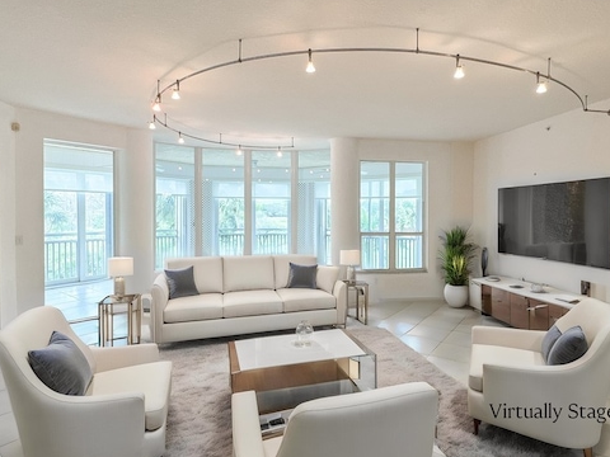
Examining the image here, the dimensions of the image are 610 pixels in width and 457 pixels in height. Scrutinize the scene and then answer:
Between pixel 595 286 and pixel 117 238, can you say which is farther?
pixel 117 238

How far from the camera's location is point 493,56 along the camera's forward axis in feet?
8.92

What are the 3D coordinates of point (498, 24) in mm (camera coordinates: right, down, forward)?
(1242, -1301, 2259)

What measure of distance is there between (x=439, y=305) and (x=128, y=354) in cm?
466

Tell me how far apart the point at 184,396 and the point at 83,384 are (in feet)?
3.52

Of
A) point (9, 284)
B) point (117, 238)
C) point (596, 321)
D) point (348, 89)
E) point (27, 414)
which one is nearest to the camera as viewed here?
point (27, 414)

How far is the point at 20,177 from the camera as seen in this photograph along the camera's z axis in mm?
4422

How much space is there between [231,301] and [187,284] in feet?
2.19

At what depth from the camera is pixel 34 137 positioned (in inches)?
178

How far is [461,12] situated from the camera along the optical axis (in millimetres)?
2134

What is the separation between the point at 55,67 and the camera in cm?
311

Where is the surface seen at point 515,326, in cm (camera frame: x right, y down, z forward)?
(260, 122, 426)

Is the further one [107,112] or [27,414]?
[107,112]

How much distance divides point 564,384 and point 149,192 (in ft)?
17.6

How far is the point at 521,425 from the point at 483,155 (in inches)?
182

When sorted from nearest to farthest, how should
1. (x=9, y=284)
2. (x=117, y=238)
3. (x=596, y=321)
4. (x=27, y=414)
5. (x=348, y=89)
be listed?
(x=27, y=414) < (x=596, y=321) < (x=348, y=89) < (x=9, y=284) < (x=117, y=238)

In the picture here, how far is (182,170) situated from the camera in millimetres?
6132

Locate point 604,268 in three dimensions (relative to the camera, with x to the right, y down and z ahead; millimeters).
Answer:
(3121, 420, 3588)

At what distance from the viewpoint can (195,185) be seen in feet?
20.2

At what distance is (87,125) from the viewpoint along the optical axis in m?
4.95

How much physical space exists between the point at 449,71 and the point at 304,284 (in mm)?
3078

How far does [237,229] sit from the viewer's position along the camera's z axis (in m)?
6.40

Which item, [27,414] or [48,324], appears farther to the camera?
[48,324]
